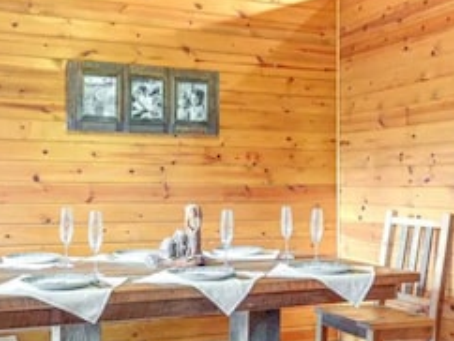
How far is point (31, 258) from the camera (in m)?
2.848
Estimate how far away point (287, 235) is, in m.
2.857
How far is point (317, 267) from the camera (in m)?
2.619
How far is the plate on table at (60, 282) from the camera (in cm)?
227.9
